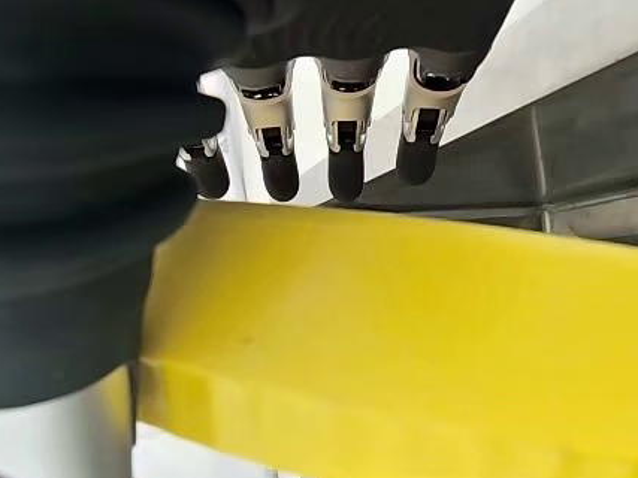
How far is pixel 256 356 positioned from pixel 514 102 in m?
0.14

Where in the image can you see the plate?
(501,375)

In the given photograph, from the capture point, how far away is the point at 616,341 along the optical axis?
79mm

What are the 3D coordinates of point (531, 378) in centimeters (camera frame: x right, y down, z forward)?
(3.7, 2.4, 8.0)

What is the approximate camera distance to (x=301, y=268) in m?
0.09

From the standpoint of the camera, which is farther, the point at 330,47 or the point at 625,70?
the point at 625,70

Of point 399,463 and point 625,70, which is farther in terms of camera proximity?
point 625,70

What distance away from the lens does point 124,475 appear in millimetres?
85

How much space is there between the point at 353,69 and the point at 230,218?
4.9cm

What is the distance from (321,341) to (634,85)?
0.403ft

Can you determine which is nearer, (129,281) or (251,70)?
(129,281)

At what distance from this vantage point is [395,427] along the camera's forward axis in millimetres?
81

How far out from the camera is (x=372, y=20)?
8.3 cm

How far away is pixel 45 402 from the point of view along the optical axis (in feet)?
0.21

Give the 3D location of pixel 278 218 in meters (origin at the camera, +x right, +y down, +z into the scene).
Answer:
(-0.008, -0.004, 0.098)

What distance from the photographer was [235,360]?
0.292 feet

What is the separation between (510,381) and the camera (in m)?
0.08

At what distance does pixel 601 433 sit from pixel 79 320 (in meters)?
0.08
